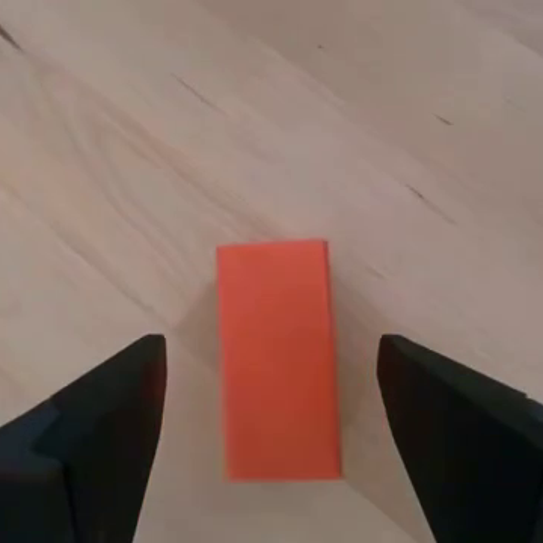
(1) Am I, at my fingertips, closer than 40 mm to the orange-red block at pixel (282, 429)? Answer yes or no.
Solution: Yes.
